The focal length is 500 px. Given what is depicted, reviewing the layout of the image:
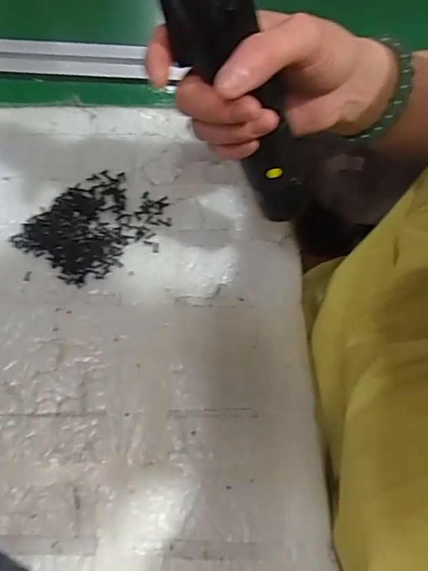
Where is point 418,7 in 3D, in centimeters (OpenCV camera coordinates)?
(35.7, -49.3, 88.3)

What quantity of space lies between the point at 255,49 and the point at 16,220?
0.764ft

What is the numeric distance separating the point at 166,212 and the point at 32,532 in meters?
0.236

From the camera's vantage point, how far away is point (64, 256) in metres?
0.365

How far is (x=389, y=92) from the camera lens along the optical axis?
0.314m

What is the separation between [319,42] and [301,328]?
0.203m

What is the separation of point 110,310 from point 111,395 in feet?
0.197

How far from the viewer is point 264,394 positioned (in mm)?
356

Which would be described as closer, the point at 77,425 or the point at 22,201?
the point at 77,425

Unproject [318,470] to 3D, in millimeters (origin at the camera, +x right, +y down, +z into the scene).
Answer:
(65, 117, 346)

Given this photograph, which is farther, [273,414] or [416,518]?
[273,414]

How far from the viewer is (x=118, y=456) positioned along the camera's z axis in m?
0.330

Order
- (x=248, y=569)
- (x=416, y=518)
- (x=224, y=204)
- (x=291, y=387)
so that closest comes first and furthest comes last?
(x=416, y=518)
(x=248, y=569)
(x=291, y=387)
(x=224, y=204)

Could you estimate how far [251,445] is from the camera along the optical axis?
34.5 cm

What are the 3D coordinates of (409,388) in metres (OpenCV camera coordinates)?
(0.092, 0.047, 0.260)

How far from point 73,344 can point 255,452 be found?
5.58 inches

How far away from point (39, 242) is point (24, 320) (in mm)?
61

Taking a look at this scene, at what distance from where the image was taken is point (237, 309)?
0.375 metres

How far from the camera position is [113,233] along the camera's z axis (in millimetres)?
378

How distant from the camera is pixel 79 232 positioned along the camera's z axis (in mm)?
373

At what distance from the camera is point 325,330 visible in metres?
0.402

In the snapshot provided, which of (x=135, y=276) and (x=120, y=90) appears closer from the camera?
(x=135, y=276)

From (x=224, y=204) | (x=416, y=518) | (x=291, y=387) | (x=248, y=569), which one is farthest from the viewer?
(x=224, y=204)
